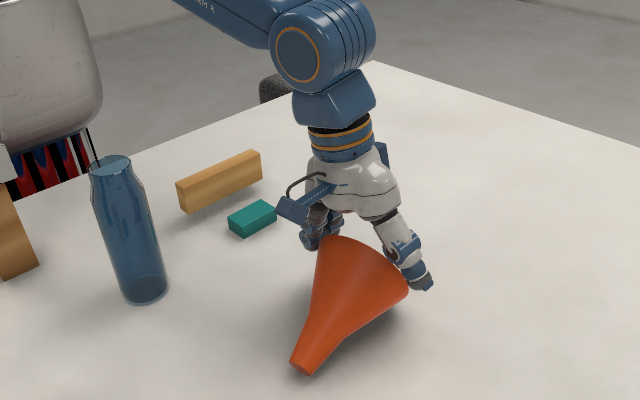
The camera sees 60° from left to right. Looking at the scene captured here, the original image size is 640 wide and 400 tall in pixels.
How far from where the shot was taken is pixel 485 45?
3.917 meters

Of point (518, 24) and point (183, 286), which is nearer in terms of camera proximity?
point (183, 286)

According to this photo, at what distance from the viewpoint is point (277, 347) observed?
1.915 feet

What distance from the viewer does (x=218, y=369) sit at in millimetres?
563

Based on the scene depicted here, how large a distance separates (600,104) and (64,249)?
10.103 feet

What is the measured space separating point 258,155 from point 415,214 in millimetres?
240

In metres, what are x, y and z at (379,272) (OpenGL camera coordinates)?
(0.060, -0.073, -0.553)

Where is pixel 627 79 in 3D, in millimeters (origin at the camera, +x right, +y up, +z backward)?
(1870, 733, -3339)

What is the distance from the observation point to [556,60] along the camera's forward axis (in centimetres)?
363.3

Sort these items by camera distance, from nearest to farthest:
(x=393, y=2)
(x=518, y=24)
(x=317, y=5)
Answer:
(x=317, y=5) < (x=518, y=24) < (x=393, y=2)

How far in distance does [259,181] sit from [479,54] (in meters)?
3.301

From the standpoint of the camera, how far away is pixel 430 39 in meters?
4.065

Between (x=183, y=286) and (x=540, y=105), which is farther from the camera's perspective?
(x=540, y=105)

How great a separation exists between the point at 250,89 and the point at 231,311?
2.935 metres

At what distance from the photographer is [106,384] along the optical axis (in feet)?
1.815

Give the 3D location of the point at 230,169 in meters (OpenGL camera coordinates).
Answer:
(-0.126, 0.043, -0.771)

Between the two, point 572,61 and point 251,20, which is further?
point 572,61

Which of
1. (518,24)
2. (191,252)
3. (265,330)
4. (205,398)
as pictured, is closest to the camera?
(205,398)

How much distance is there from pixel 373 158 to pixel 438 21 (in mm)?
4246

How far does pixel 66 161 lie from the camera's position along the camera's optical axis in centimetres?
104.7

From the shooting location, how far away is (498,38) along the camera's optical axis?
4.027 m

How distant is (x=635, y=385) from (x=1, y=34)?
3.127ft

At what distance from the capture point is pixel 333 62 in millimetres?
434
